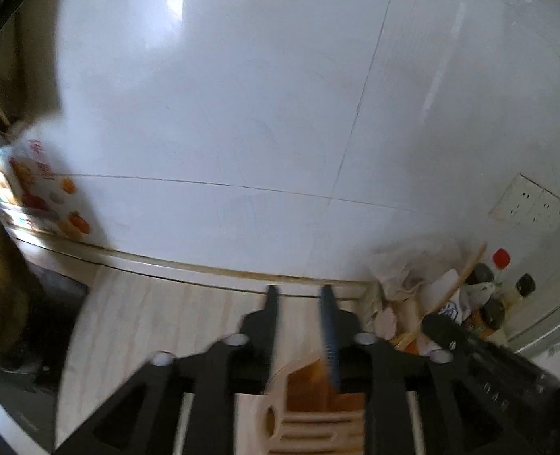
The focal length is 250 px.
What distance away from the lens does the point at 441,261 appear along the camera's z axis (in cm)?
32.6

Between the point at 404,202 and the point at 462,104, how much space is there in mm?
144

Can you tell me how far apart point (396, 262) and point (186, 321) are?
0.355 m

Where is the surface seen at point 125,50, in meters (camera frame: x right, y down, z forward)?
(-0.151, -0.166, 0.154)

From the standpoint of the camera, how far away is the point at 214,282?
0.429 meters

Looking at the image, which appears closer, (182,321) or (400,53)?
(400,53)

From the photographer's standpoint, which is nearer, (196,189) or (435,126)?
(435,126)

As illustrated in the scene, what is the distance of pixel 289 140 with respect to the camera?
9.16 inches

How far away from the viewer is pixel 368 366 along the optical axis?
6.6cm

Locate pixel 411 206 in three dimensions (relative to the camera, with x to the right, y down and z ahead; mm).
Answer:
(167, -27, 284)

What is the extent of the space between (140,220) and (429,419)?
394mm

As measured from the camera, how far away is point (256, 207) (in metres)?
0.304

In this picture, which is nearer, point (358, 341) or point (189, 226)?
point (358, 341)

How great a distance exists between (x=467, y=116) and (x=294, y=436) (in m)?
0.338

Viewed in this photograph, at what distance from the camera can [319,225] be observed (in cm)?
32.0

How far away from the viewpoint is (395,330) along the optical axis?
0.292 meters

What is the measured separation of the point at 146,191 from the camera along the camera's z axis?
0.290 meters

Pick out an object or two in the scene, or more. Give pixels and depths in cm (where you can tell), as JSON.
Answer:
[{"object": "printed box", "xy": [37, 196]}, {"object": "white tiled wall", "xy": [254, 115], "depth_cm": 21.5}, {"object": "chopstick", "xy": [461, 280]}]
